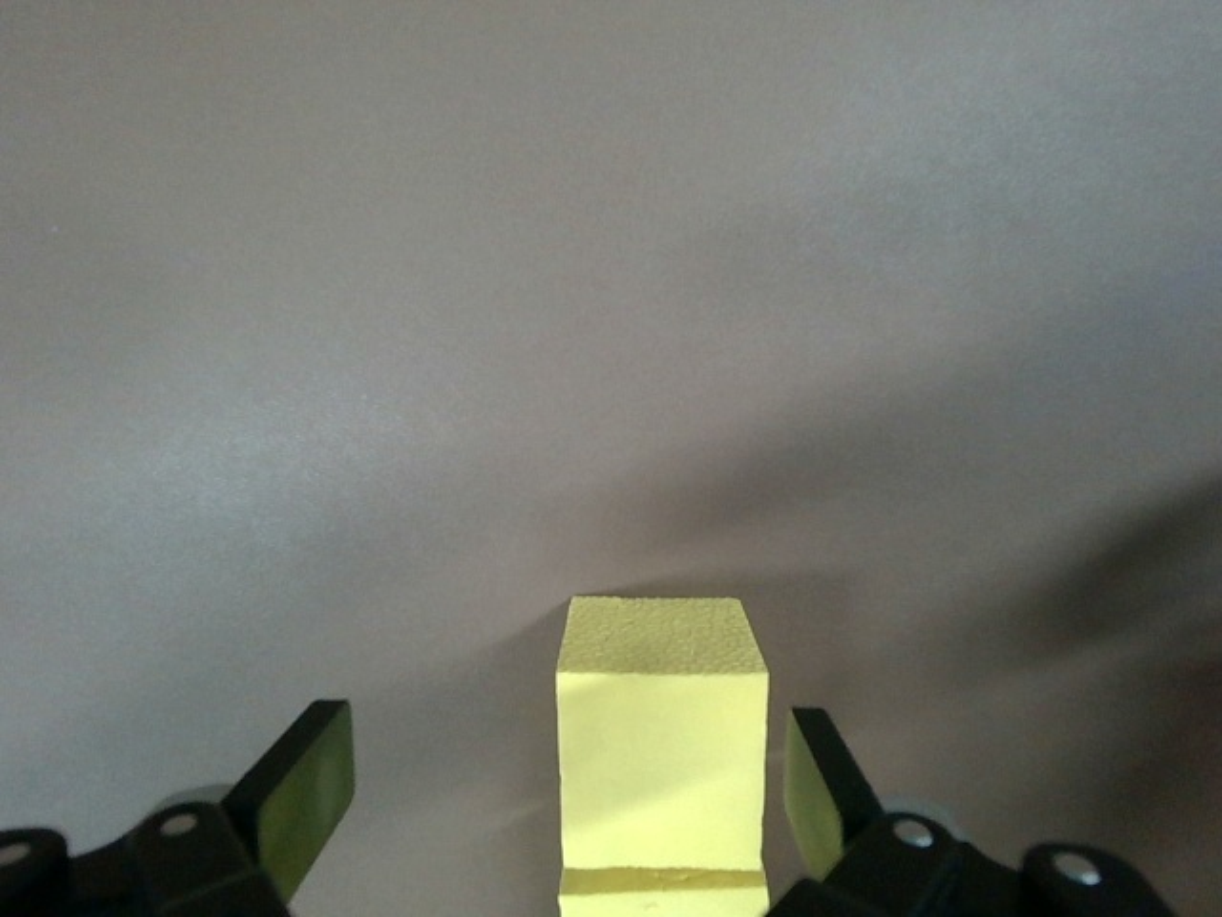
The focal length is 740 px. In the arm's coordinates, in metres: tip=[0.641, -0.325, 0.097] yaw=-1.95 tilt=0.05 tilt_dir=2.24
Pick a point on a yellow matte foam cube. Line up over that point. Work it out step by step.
Yellow matte foam cube: pixel (659, 677)
Going straight down, the gripper lands at: (585, 660)
Error right in the picture: about 0.021 m
Error up in the picture: about -0.002 m
Picture right, in the arm's axes = (cos(yaw), sin(yaw)) = (cos(-1.95), sin(-1.95)) = (-0.370, -0.929)
Picture up, in the arm's axes = (-sin(yaw), cos(yaw)) = (0.929, -0.370)
Move = error right * picture right + error up * picture up = 0.021 * (-0.370, -0.929) + (-0.002) * (0.929, -0.370) = (-0.010, -0.019) m
Target = tip + move = (0.641, -0.325) + (-0.010, -0.019) = (0.631, -0.344) m
Distance to move = sqrt((-0.010)^2 + (-0.019)^2) = 0.021 m
Already lined up (within 0.02 m)? 0.021 >= 0.02, so no
